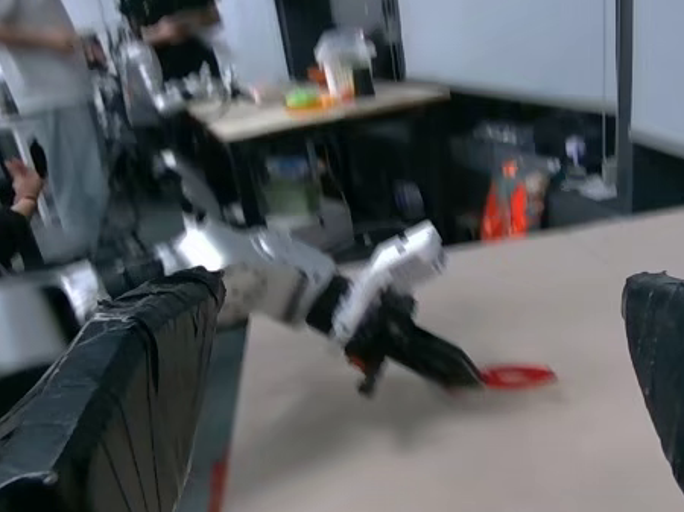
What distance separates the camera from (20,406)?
6.6 cm

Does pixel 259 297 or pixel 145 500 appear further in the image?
pixel 259 297

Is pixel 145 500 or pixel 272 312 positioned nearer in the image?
pixel 145 500

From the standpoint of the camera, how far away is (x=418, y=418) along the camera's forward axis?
17.33 inches

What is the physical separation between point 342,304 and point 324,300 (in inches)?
0.67

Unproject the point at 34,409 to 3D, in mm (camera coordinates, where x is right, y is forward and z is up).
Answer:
(-32, 63, -16)

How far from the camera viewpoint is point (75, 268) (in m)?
0.410

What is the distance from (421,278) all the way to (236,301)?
13.7cm

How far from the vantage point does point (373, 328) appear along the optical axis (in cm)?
44.0

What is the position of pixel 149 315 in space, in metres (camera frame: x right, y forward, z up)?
(-0.025, 0.079, -0.008)

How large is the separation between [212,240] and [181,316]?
359mm

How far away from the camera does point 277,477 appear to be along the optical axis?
0.412 metres

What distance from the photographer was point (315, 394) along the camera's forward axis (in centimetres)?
48.9

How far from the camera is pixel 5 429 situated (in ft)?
0.203

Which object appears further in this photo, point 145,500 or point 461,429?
point 461,429

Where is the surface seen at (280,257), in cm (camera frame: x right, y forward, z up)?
(-4.6, 45.3, -0.1)

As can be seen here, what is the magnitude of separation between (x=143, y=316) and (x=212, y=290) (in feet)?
0.074

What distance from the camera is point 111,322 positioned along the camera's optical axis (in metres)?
0.076

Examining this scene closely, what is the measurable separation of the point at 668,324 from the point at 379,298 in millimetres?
356

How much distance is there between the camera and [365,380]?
0.451m
